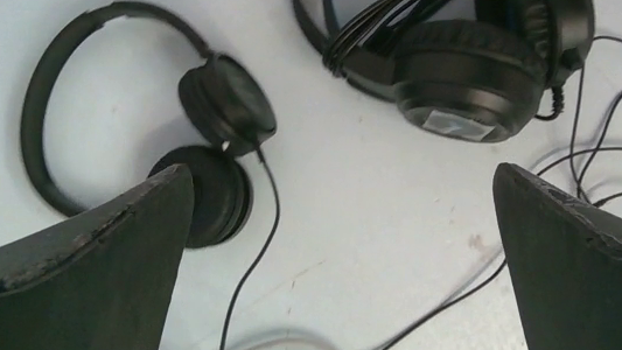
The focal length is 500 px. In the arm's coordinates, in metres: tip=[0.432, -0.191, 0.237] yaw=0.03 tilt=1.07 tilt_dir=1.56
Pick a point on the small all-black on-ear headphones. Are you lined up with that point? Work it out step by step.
Small all-black on-ear headphones: pixel (223, 98)
Where the gripper would land if it went straight down: (328, 193)
Offset right in the image ≈ -0.067 m
Offset up in the image ≈ 0.057 m
Image right, in the arm's axes = (cos(yaw), sin(yaw)) = (cos(0.03), sin(0.03)) = (1.000, 0.030)
Image up, in the arm's axes = (-sin(yaw), cos(yaw)) = (-0.030, 1.000)
Move = offset right · image right + offset up · image up = -0.067 · (1.000, 0.030) + 0.057 · (-0.030, 1.000) = (-0.069, 0.055) m
Goal = tip + move = (0.432, -0.191) + (-0.069, 0.055) = (0.363, -0.136) m
Distance to move = √((-0.069)² + 0.055²) = 0.088 m
Lined up (within 0.02 m)? 0.088 ≥ 0.02, so no
